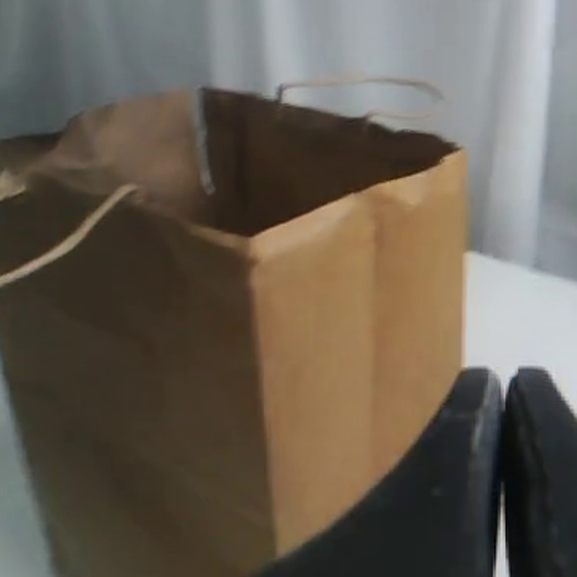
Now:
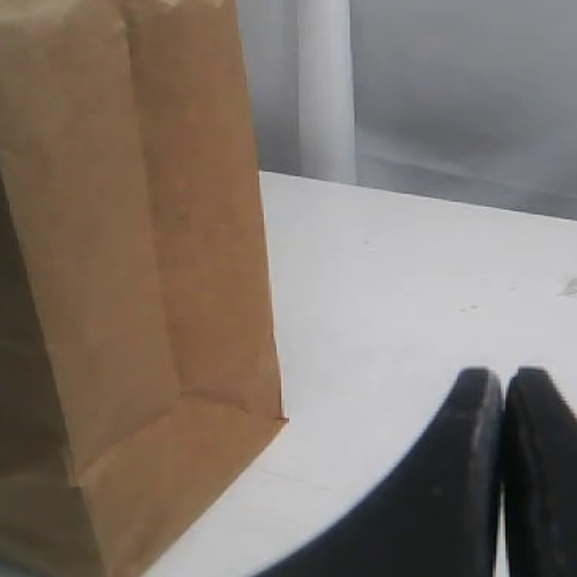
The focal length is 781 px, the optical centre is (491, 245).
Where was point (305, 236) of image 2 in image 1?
[487, 326]
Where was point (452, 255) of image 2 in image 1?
out of view
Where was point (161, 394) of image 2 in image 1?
hidden
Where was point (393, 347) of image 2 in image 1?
hidden
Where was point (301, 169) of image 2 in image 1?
[483, 242]
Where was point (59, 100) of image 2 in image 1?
[316, 304]
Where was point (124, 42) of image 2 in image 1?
[372, 243]
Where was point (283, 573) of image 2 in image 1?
on the gripper
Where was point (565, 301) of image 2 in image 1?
out of view
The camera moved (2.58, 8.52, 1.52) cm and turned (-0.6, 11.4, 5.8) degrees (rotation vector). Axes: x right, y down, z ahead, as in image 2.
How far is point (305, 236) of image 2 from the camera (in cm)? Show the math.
Same point in image 1: (487, 326)
Lens distortion: small
Without the rotation = (487, 326) rotated by (0.6, -11.4, -5.8) degrees = (338, 327)
Disparity in y = 327 - 236 = 91 px
Pixels from centre = 327 - 245 = 82 px
Depth = (focal length * move down - pixels from centre * move ahead) / disparity = (781 * 8.52 - 82 * 1.52) / 91 = (6654.12 - 124.64) / 91 = 6529.48 / 91 = 71.8 cm
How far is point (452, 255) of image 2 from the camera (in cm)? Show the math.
Same point in image 1: out of view, so can't triangulate
Estimated depth: about 68.3 cm
